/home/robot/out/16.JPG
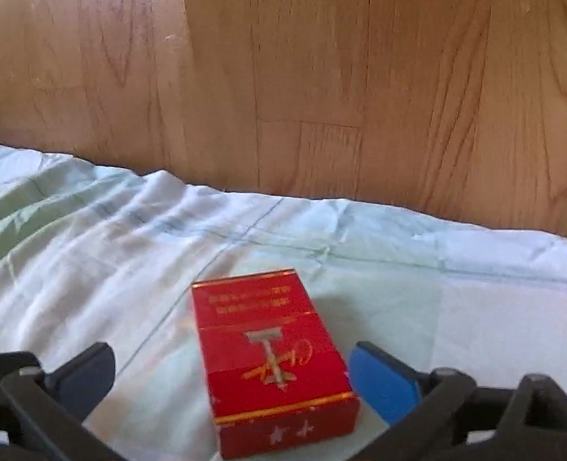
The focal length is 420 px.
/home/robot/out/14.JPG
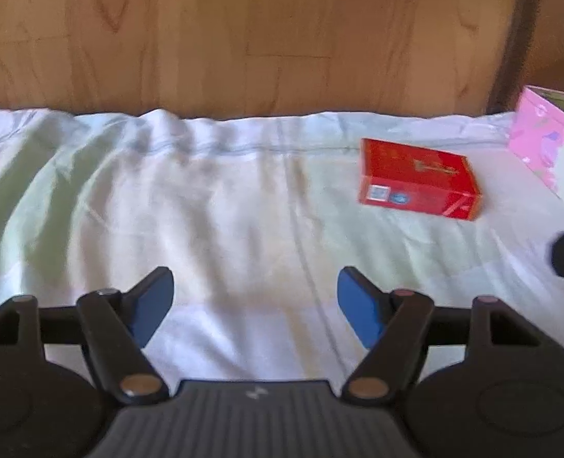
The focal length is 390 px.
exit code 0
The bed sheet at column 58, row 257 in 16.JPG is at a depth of 251 millimetres.
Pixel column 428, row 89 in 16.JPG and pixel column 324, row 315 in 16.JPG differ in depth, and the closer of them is pixel column 324, row 315 in 16.JPG.
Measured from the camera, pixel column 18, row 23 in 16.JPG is 357 millimetres away.
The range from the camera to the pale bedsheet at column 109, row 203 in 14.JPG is 231 millimetres.
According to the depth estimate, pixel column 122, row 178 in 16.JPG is 369 millimetres from the camera.
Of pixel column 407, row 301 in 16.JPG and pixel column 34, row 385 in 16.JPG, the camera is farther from pixel column 407, row 301 in 16.JPG.
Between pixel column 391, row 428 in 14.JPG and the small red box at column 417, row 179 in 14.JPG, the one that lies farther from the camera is the small red box at column 417, row 179 in 14.JPG.
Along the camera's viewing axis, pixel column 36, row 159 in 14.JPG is 253 millimetres out.
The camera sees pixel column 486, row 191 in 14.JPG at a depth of 290 millimetres.
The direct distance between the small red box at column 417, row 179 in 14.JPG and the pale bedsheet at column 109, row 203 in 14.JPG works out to 207 millimetres.
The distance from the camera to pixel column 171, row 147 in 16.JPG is 381 millimetres.
